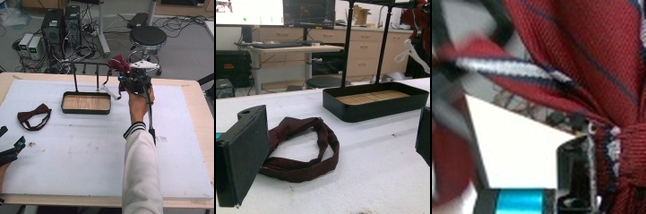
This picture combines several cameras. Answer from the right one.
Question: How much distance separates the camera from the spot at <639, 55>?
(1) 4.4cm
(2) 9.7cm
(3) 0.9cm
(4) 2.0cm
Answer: (2)

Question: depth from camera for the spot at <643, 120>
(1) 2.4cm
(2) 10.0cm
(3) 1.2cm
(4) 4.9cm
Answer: (2)

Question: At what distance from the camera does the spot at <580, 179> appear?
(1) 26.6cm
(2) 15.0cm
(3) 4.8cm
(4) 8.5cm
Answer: (4)

